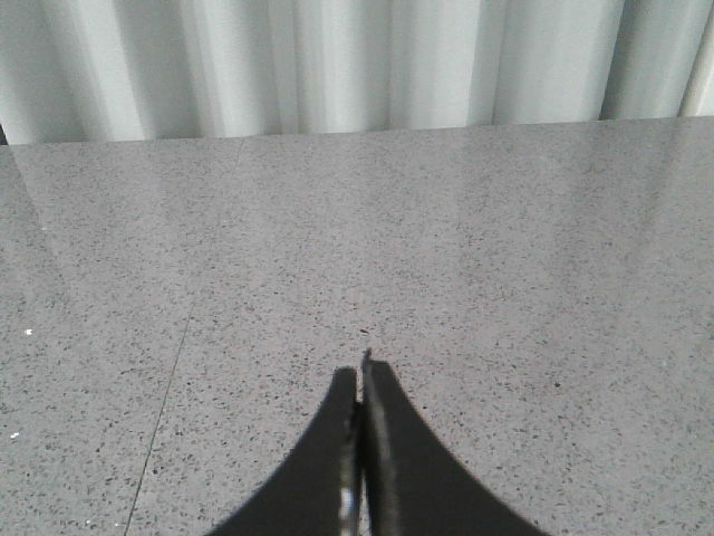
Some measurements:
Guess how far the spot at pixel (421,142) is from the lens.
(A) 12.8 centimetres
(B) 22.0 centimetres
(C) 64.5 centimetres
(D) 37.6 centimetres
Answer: C
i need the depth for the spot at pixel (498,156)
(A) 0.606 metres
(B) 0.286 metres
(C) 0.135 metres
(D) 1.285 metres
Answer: A
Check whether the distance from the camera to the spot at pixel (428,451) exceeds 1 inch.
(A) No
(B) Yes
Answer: B
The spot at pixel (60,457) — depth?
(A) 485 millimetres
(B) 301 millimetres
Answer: B
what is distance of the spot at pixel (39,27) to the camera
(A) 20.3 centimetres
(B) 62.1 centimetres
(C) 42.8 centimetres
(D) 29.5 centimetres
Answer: B
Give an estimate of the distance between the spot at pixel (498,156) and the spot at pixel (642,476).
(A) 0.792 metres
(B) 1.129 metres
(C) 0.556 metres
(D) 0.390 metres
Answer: D
